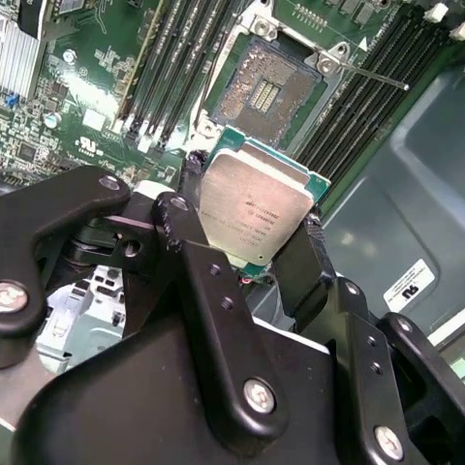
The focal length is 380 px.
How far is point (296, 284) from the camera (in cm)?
13.9
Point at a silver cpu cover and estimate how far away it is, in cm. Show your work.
Pixel: (254, 205)
Endpoints: (205, 173), (290, 237)
Size in pixels = sqrt((290 - 205)^2 + (237 - 173)^2) = 106 px
True size ≈ 4.2 cm
Distance from the camera = focal length * true size / size in pixels = 380 * 4.2 / 106 = 15.1 cm
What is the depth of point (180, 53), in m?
0.236
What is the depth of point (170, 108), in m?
0.255
